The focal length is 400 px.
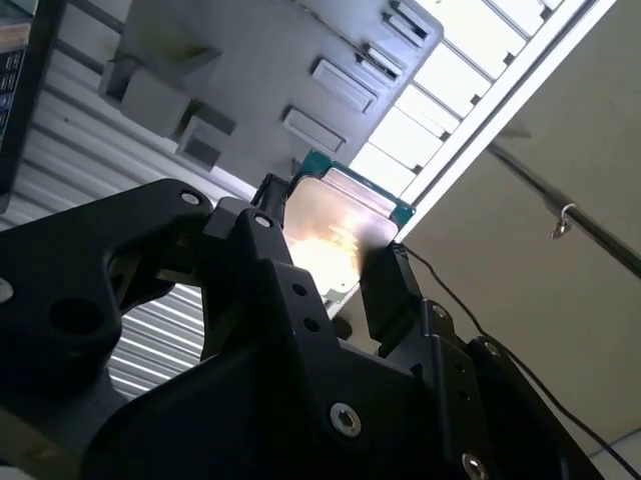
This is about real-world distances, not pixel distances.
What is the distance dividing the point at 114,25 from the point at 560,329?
71.51 inches

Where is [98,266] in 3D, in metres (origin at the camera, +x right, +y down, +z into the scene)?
(-0.040, 0.005, 0.071)

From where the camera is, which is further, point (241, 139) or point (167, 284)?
point (241, 139)

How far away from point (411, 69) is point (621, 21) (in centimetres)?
113.0

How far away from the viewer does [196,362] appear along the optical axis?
52.7 cm

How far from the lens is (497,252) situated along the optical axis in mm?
1407

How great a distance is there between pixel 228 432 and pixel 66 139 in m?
0.393

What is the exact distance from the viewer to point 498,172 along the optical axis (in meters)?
1.248

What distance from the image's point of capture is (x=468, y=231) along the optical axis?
1.362 m

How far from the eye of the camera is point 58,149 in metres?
0.367

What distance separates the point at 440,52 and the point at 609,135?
120.9 cm

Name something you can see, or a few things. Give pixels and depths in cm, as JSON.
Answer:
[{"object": "cpu", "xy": [336, 235], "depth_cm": 14.4}]

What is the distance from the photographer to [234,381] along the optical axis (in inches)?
2.70

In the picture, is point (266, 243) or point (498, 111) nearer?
point (266, 243)

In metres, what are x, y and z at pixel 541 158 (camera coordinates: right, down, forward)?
(0.708, -0.258, 1.255)

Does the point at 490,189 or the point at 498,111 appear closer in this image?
the point at 498,111

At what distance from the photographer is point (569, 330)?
5.296 feet

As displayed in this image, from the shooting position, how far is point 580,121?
1.198 m
